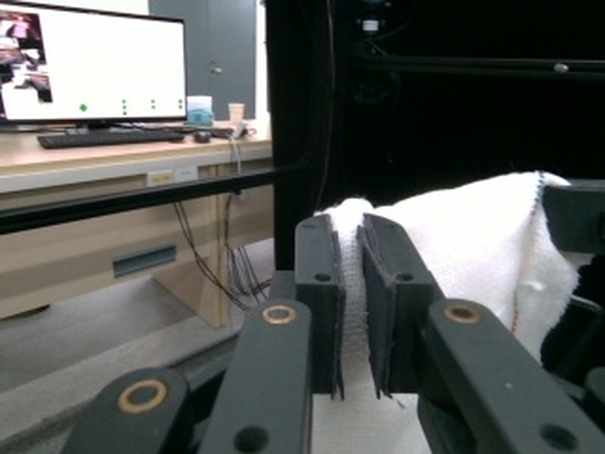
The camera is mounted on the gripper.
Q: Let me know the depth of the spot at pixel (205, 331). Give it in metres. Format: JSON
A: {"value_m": 1.64}
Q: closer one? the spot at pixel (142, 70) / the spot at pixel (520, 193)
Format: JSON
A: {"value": "spot at pixel (520, 193)"}
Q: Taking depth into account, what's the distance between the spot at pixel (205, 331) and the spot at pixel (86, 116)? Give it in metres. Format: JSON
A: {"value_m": 0.91}
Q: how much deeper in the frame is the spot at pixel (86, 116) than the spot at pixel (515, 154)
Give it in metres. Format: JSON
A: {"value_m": 0.38}
